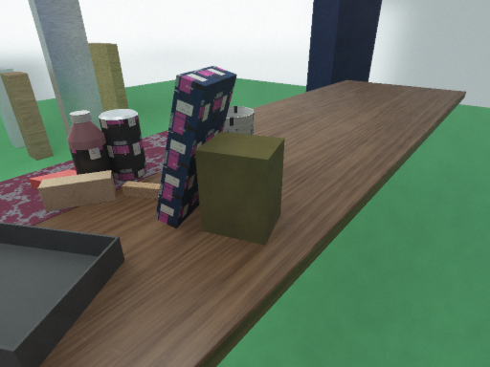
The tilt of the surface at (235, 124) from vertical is 1 deg.
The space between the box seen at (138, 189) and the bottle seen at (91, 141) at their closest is 4 centimeters.
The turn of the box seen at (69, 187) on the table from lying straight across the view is 20 deg.
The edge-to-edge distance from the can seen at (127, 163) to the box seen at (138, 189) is 4 centimeters.
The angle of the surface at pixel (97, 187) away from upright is 0 deg.
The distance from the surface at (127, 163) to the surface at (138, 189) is 7 centimeters.
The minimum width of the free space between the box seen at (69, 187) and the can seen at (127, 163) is 4 centimeters.
